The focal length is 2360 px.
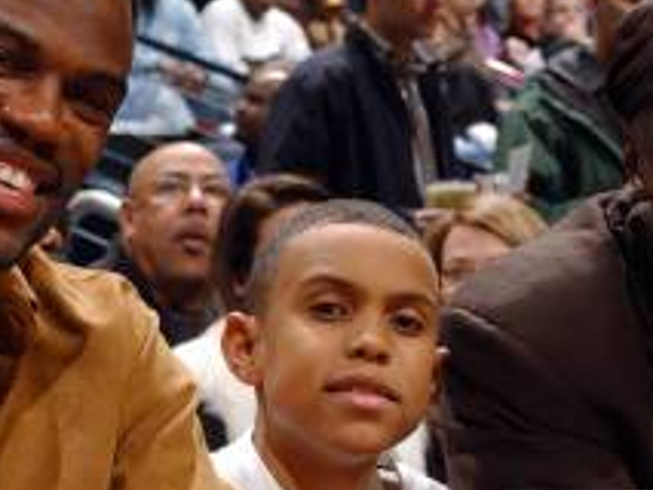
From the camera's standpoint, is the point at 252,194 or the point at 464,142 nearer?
the point at 252,194

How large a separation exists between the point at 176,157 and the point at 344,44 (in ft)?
1.59

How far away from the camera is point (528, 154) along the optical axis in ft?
17.3

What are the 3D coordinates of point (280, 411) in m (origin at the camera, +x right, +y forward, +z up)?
(-0.06, 3.13, -0.22)

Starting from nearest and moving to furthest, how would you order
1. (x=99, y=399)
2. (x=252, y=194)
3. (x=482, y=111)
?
(x=99, y=399), (x=252, y=194), (x=482, y=111)

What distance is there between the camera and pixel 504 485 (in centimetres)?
263

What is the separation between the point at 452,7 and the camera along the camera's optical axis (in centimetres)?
917

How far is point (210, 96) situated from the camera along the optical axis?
33.3ft

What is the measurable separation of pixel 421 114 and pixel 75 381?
337cm

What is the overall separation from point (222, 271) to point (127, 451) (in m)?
2.43

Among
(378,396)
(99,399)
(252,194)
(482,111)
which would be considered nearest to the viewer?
(99,399)

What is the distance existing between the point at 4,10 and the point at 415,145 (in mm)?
3399

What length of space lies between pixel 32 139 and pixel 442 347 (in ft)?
2.72

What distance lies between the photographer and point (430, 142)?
18.3 ft

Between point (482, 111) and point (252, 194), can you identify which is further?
point (482, 111)

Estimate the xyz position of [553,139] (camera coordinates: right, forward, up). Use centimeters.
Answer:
(50, 526, 23)

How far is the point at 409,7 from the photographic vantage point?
18.0 feet

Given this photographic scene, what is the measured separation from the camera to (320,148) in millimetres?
5412

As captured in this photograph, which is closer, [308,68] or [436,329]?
[436,329]

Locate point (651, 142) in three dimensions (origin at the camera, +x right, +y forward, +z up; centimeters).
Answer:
(37, 267, 12)

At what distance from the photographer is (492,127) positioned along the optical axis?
23.0 ft

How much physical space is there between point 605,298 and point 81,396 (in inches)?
28.2

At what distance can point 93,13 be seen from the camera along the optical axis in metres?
2.16
